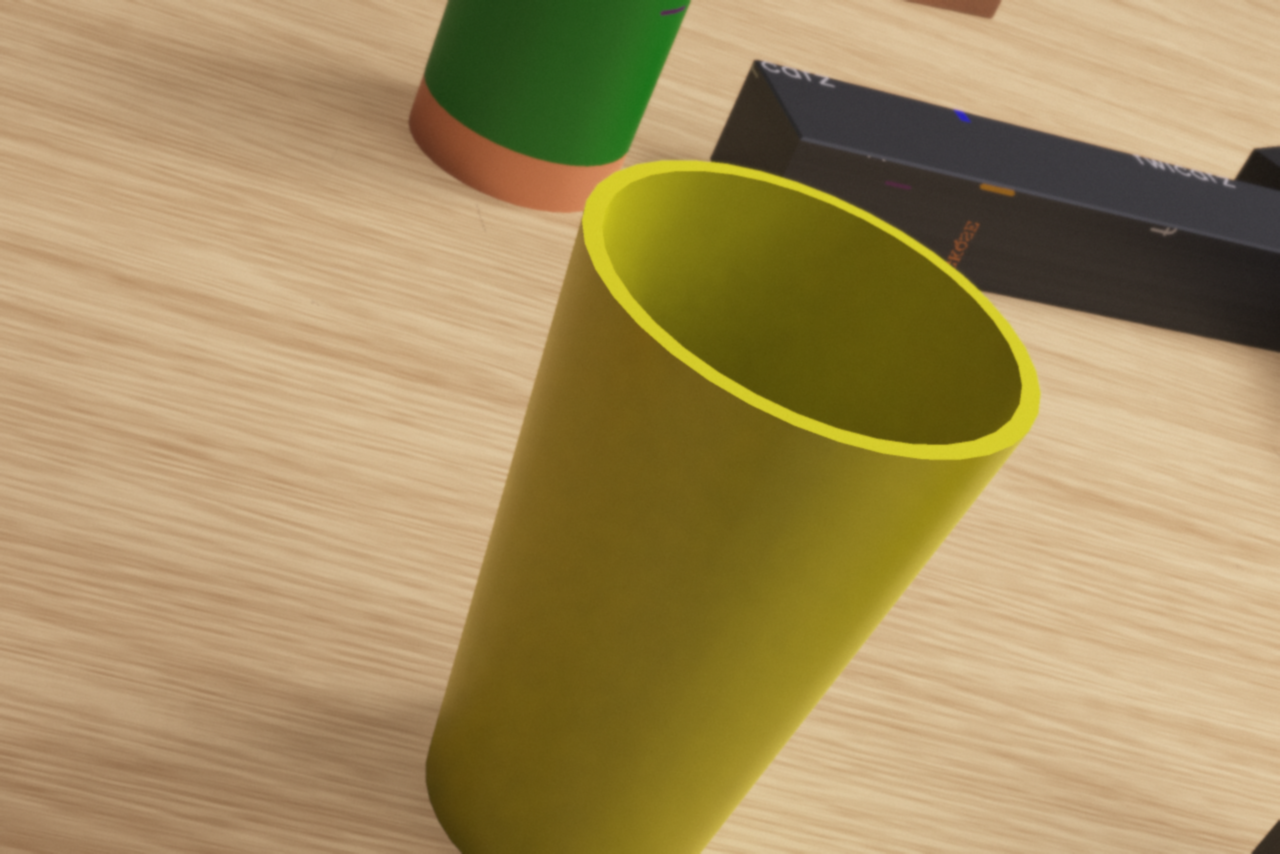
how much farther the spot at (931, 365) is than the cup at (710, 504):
4.5 cm
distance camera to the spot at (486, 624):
28.8 cm
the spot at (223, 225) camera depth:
43.2 cm
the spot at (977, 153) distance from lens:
54.6 cm
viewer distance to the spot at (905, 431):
29.6 cm
